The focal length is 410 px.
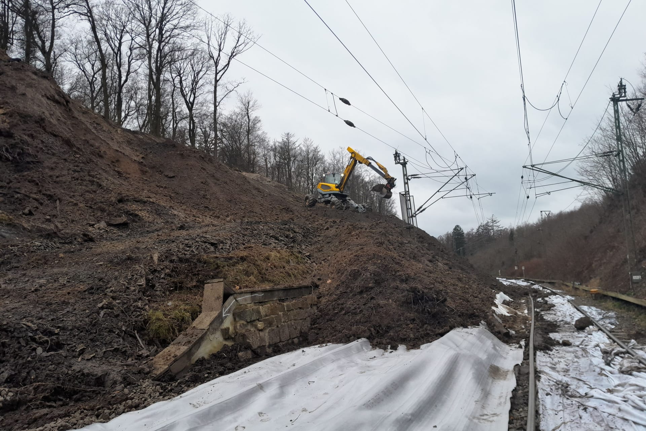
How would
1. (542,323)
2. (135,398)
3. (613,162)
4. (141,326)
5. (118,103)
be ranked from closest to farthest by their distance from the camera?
(135,398) → (141,326) → (542,323) → (118,103) → (613,162)

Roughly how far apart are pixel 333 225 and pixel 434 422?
13.2 m

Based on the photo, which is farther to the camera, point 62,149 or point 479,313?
point 62,149

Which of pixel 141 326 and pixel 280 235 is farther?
pixel 280 235

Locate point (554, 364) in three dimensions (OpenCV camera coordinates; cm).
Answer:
(430, 276, 758)

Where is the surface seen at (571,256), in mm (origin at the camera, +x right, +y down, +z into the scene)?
(22129, 3676, 36375)

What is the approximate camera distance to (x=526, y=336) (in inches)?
392

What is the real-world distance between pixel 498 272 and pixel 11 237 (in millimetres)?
66494

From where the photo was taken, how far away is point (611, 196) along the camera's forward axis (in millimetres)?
32844

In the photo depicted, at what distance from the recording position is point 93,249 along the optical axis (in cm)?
1013

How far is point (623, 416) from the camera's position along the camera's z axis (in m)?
4.88

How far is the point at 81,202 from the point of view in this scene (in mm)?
12945

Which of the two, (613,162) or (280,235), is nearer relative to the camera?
(280,235)

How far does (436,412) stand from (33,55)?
95.5 ft

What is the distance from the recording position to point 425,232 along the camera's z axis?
28312 mm

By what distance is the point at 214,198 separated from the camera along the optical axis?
63.7 ft

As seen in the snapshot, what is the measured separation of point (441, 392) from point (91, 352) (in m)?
4.81

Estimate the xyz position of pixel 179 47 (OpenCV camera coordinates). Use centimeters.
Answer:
(-973, -1137, 2766)

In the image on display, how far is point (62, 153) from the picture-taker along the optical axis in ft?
48.4

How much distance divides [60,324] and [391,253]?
377 inches

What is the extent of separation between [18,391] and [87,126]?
16.0 meters

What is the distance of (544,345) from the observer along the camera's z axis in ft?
28.9

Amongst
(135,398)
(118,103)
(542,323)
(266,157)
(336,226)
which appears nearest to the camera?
(135,398)
